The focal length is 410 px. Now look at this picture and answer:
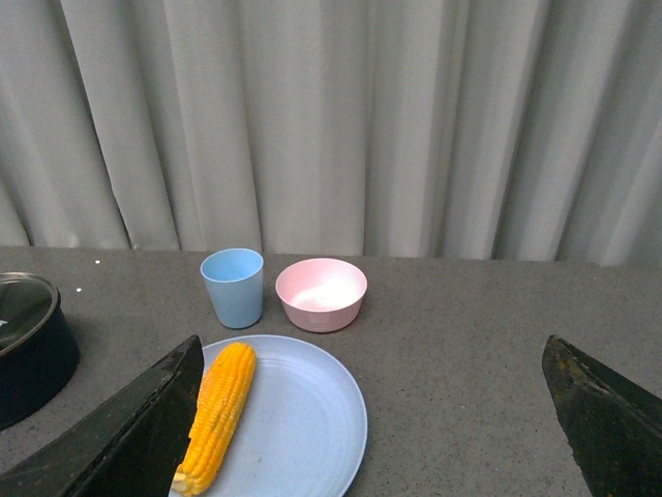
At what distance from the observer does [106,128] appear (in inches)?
22.76

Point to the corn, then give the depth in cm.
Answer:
(218, 415), 36.4 cm

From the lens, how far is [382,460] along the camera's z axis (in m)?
0.37

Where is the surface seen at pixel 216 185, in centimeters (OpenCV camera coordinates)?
(-17.7, -10.4, 63.5)

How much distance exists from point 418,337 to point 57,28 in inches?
24.50

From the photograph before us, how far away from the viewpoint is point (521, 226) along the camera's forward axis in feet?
2.23

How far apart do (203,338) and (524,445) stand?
378mm

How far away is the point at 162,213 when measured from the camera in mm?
678

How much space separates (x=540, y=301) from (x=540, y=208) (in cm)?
15.8

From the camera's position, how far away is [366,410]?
1.388 feet

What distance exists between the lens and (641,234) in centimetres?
64.1

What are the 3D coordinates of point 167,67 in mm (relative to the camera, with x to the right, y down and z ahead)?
(-228, -258, 567)

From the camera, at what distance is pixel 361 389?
446 millimetres

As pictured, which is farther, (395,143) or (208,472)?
(395,143)

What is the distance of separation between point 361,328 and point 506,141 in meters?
0.34

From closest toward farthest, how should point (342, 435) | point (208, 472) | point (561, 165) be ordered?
point (208, 472) < point (342, 435) < point (561, 165)

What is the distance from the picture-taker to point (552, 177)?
0.62 meters

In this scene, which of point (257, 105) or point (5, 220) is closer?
point (257, 105)
